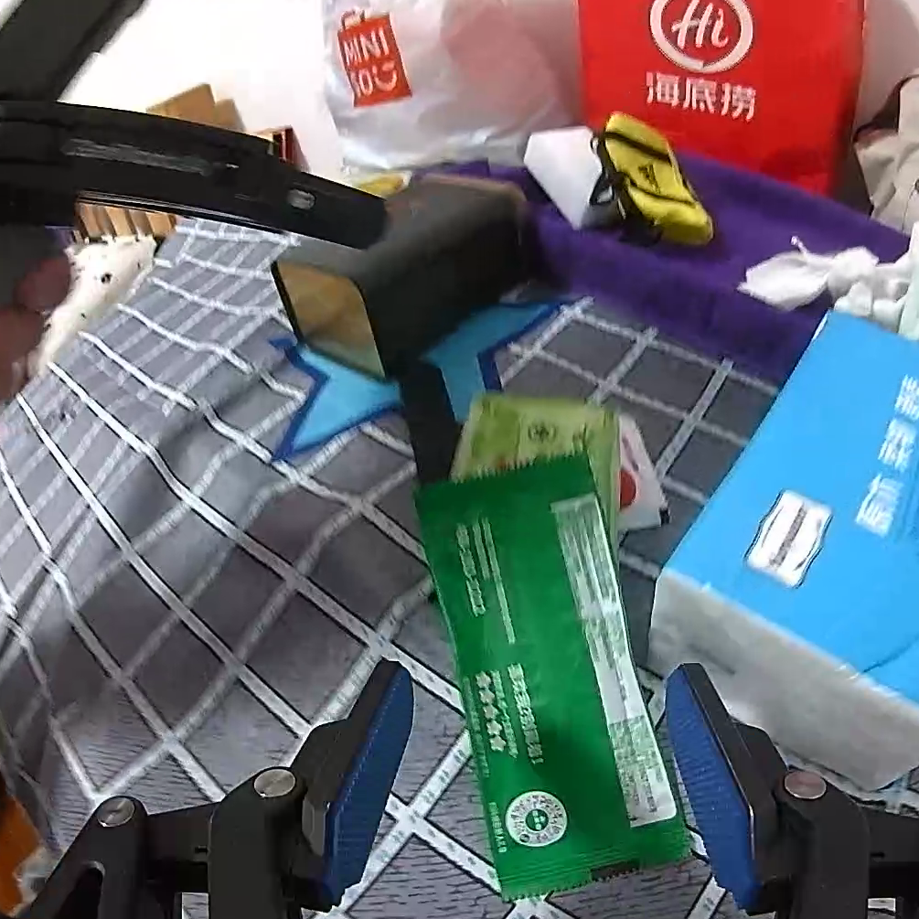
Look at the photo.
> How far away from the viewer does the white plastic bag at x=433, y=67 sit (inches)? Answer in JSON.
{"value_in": 13.8}
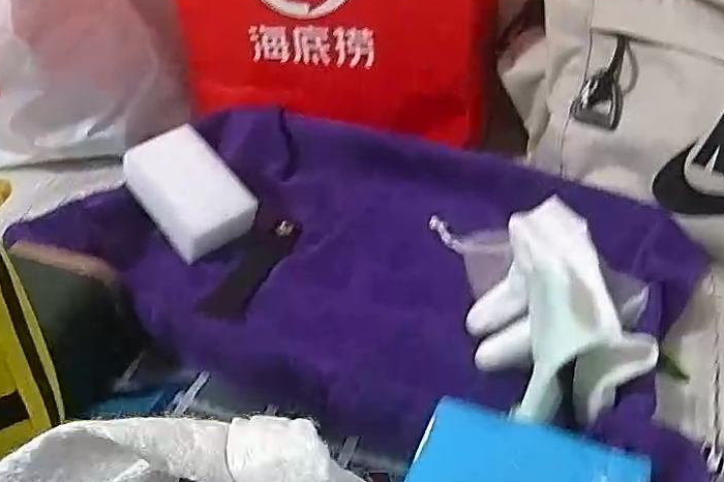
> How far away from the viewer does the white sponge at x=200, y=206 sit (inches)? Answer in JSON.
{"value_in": 15.0}
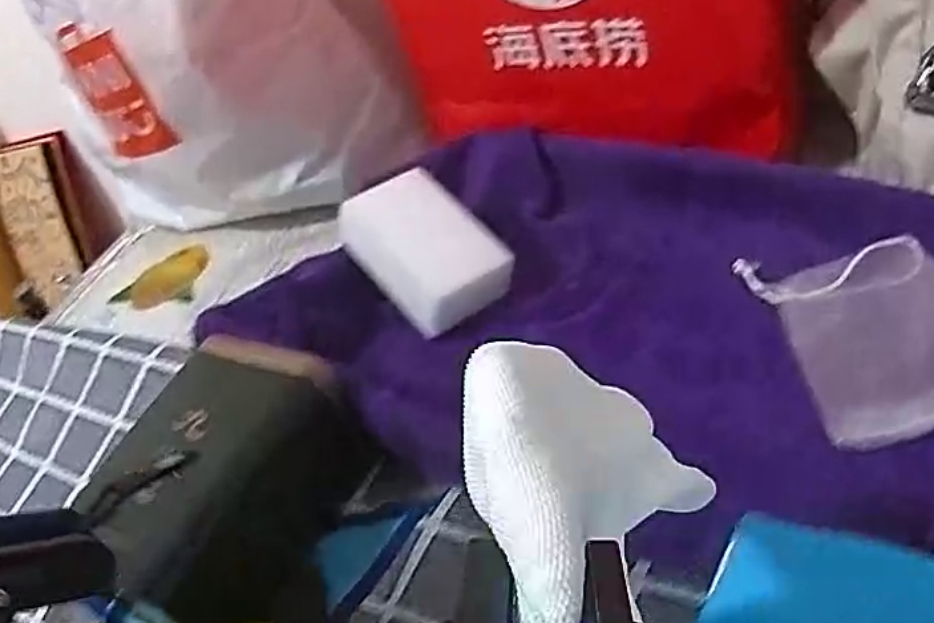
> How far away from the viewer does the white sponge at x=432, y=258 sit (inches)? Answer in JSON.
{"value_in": 15.4}
